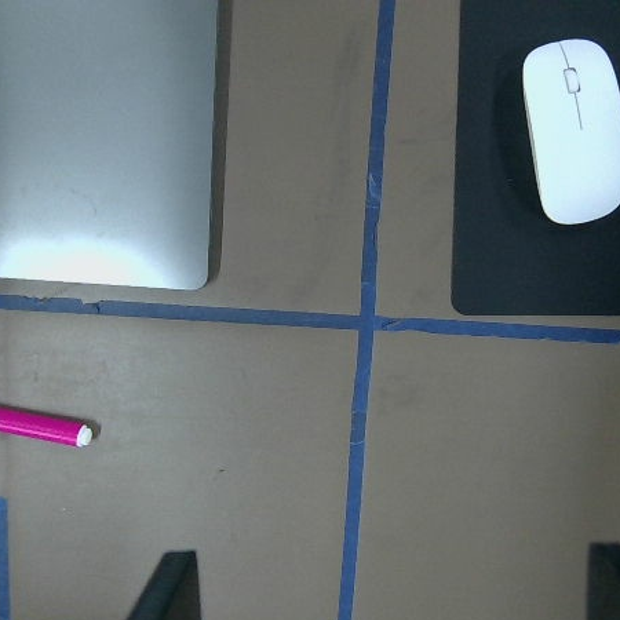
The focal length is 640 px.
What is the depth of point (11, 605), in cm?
45.9
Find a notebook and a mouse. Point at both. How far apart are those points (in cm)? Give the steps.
Notebook: pixel (64, 138), depth ≈ 40.5 cm
Mouse: pixel (575, 130), depth ≈ 39.2 cm
Difference across the image ≈ 31.8 cm
Depth difference = 40.5 - 39.2 = 1.3 cm
Straight-line distance = √(difference across the image² + depth difference²) = √(31.8² + 1.3²) = 31.8 cm
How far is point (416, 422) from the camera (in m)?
0.443
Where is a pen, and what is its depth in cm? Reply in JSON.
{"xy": [0, 414], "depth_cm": 42.9}
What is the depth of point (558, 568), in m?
0.461
